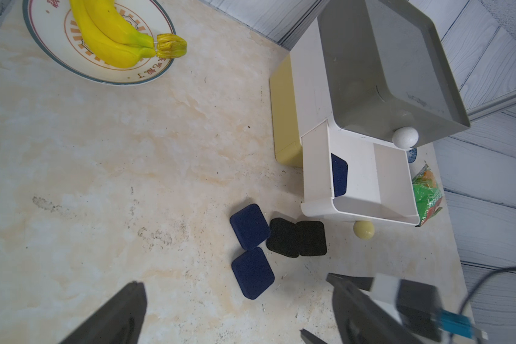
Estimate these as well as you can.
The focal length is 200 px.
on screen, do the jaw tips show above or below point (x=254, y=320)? In the image, the jaw tips are above point (x=254, y=320).
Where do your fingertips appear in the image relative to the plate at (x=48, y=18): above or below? The fingertips appear below the plate at (x=48, y=18) in the image.
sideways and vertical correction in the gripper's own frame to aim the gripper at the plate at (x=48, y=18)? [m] Move 0.260 metres left and 0.139 metres up.
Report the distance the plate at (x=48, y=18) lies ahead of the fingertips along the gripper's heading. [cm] 28.7 centimetres or so.
